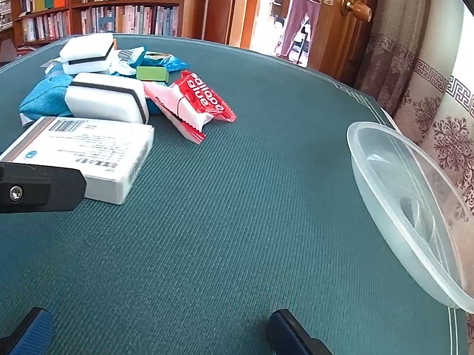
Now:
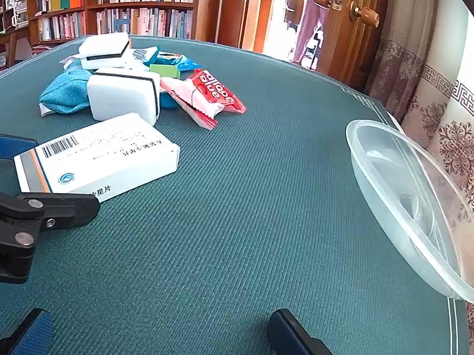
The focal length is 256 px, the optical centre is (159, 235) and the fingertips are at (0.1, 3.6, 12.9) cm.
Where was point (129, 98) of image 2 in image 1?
[112, 107]
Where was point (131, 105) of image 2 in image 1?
[114, 115]
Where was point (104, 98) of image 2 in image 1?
[86, 107]
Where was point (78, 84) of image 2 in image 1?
[59, 92]
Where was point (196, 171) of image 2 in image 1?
[186, 185]
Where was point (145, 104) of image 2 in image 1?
[129, 113]
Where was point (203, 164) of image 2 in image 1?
[193, 177]
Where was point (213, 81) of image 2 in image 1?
[201, 86]
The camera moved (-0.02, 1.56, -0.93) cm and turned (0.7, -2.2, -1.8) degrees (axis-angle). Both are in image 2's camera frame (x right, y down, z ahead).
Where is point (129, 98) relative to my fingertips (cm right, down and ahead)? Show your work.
In image 1: (112, 107)
Lens distortion: too large to triangulate
Estimated depth ≈ 18.8 cm
Right of the camera ≈ -2.5 cm
Down from the camera ≈ -11.3 cm
From the fingertips = (right, down, depth) - fingertips = (-2.5, -11.3, 18.8) - (0.1, 3.6, 12.9) = (-2.6, -14.9, 5.9) cm
Is that point where the fingertips would close? no
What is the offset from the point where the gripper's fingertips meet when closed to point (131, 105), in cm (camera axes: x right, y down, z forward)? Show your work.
In image 1: (114, 115)
Lens distortion: too large to triangulate
Estimated depth ≈ 19.4 cm
Right of the camera ≈ -2.4 cm
Down from the camera ≈ -10.9 cm
From the fingertips = (right, down, depth) - fingertips = (-2.4, -10.9, 19.4) - (0.1, 3.6, 12.9) = (-2.5, -14.5, 6.5) cm
Is that point where the fingertips would close? no
